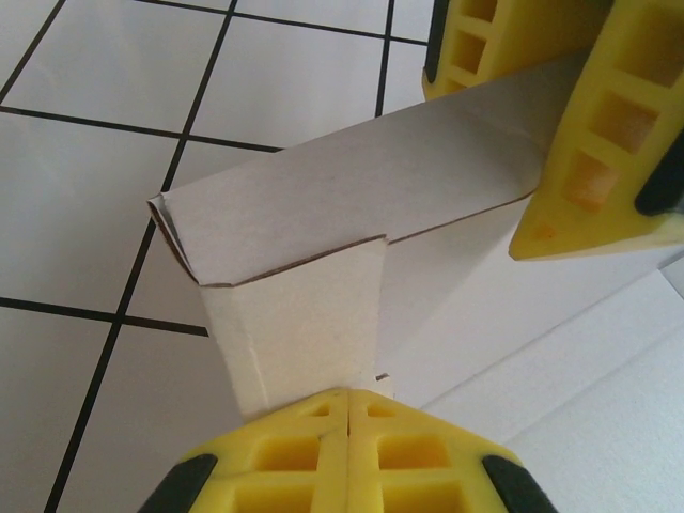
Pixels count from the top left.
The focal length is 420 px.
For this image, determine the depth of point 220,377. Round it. Roughly 0.17 meters
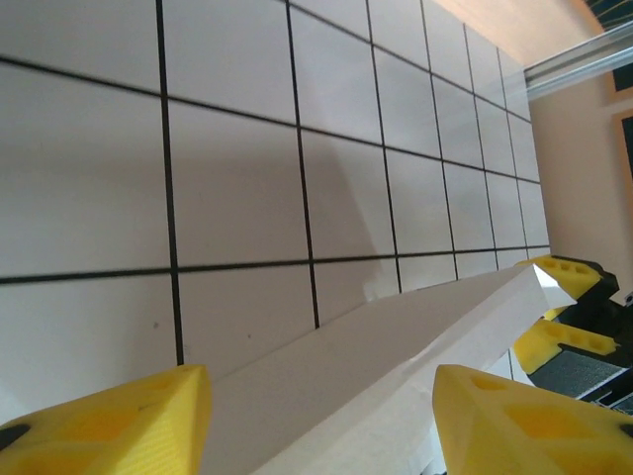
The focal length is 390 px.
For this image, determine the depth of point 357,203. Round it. Roughly 0.32 meters
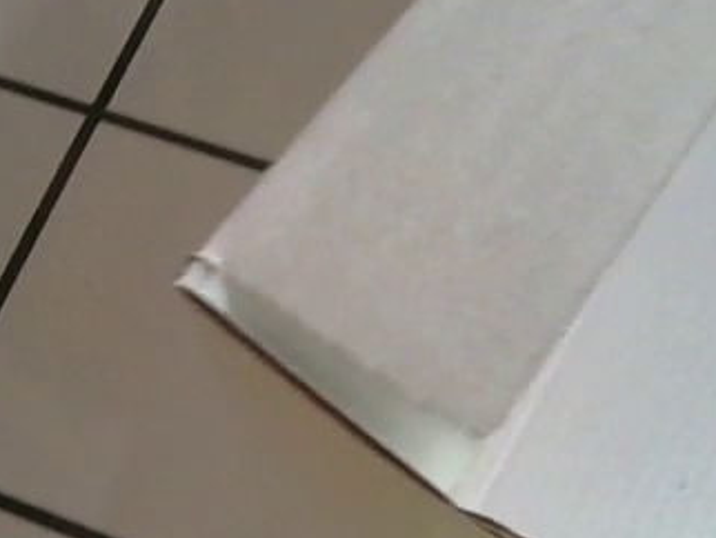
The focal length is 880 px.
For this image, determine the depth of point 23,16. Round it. Roughly 0.24 meters
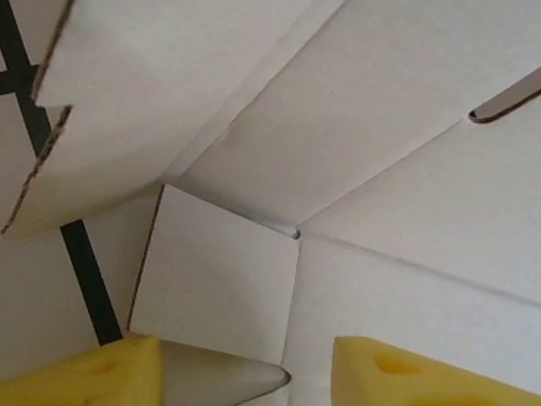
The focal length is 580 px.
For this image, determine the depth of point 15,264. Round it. Roughly 0.09 meters
